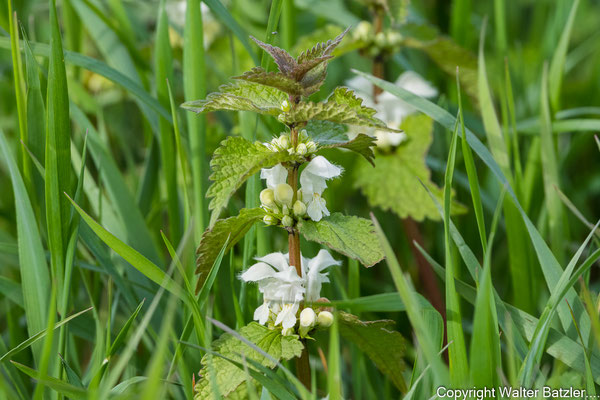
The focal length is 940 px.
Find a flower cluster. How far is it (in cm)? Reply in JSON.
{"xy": [290, 291], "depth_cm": 35.5}
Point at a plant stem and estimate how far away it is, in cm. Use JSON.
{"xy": [409, 223], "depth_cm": 49.1}
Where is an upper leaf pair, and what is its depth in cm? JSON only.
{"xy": [295, 69], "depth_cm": 34.8}
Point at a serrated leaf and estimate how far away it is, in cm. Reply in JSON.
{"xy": [337, 111], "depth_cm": 33.7}
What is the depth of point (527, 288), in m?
0.455
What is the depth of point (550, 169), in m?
0.467
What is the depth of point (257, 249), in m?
0.416
